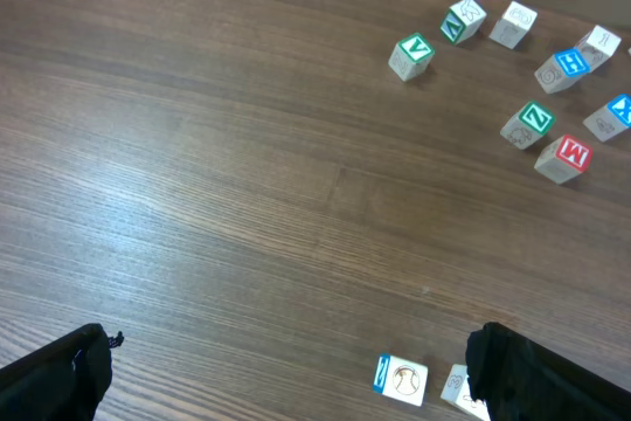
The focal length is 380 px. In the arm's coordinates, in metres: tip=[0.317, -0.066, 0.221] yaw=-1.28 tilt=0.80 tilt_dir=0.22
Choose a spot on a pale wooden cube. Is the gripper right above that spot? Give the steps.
Pale wooden cube: pixel (563, 163)
Going straight down, the gripper lands at: (274, 345)
Offset right in the image ≈ 0.270 m
Offset up in the image ≈ 0.163 m
Image right, in the arm's axes = (cos(yaw), sin(yaw)) = (cos(-1.28), sin(-1.28)) = (0.287, -0.958)
Image up, in the arm's axes = (-sin(yaw), cos(yaw)) = (0.958, 0.287)
Move = offset right * image right + offset up * image up = 0.270 * (0.287, -0.958) + 0.163 * (0.958, 0.287) = (0.234, -0.212) m
New position = tip + move = (0.317, -0.066) + (0.234, -0.212) = (0.551, -0.278) m
Length of the move = sqrt(0.234^2 + (-0.212)^2) = 0.316 m
Lined up (within 0.02 m)? 0.316 >= 0.02, so no
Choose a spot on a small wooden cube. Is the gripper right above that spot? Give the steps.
Small wooden cube: pixel (413, 54)
Going straight down, the gripper lands at: (274, 345)
Offset right in the image ≈ 0.133 m
Offset up in the image ≈ 0.278 m
Image right, in the arm's axes = (cos(yaw), sin(yaw)) = (cos(-1.28), sin(-1.28)) = (0.287, -0.958)
Image up, in the arm's axes = (-sin(yaw), cos(yaw)) = (0.958, 0.287)
Move = offset right * image right + offset up * image up = 0.133 * (0.287, -0.958) + 0.278 * (0.958, 0.287) = (0.304, -0.048) m
New position = tip + move = (0.317, -0.066) + (0.304, -0.048) = (0.621, -0.114) m
Length of the move = sqrt(0.304^2 + (-0.048)^2) = 0.308 m
Lined up (within 0.02 m)? 0.308 >= 0.02, so no
